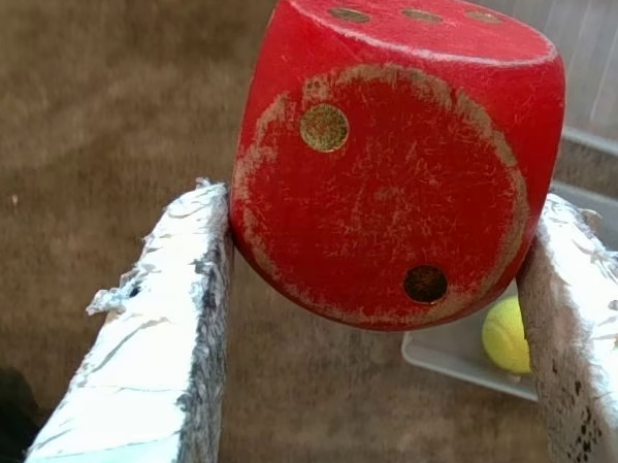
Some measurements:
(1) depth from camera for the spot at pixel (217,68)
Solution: About 64.0cm.
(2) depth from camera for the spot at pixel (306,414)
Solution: About 60.9cm.
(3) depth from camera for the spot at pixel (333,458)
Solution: About 60.5cm.
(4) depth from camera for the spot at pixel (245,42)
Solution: About 64.0cm.
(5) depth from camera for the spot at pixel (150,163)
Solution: About 63.3cm.
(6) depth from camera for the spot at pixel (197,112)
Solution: About 63.6cm.
